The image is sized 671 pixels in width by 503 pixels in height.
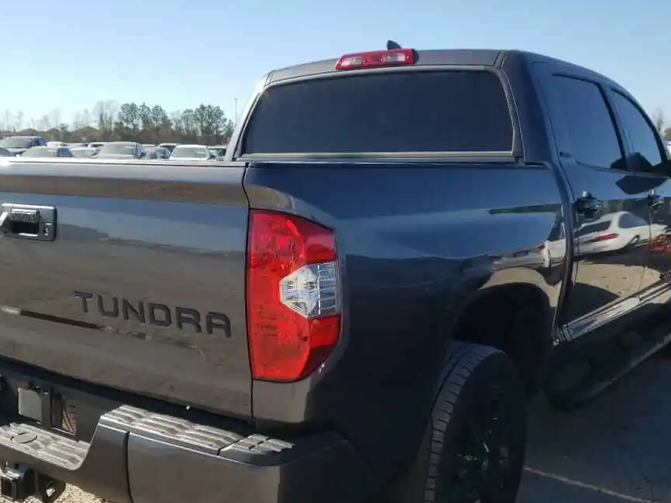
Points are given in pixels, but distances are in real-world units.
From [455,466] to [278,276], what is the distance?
1110 millimetres

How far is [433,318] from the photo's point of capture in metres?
2.56

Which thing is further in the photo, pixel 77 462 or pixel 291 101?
pixel 291 101

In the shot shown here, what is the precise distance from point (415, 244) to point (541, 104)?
5.15 feet

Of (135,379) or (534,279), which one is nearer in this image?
(135,379)

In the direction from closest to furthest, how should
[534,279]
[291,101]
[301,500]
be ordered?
[301,500]
[534,279]
[291,101]

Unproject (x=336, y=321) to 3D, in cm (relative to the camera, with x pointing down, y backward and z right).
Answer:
(19, -218, 0)

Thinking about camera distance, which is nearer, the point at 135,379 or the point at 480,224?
the point at 135,379

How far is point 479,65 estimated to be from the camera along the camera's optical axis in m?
3.86

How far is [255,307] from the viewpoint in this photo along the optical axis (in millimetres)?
2151

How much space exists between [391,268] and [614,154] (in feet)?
8.54

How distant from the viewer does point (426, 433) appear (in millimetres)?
2604

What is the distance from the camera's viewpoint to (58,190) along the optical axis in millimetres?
2500

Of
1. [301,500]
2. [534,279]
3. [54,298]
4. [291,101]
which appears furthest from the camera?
[291,101]

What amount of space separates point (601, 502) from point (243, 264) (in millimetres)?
2506

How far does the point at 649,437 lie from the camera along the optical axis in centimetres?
467

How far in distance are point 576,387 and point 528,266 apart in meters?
1.07

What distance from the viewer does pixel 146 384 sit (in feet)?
7.85

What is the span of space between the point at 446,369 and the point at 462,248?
0.42 m

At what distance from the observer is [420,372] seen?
8.28 ft

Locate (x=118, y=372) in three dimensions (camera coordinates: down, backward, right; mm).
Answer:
(385, -2455, -689)

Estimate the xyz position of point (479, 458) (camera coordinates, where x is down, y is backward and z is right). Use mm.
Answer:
(777, -2961, 537)

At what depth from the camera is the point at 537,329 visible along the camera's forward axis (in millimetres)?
3451
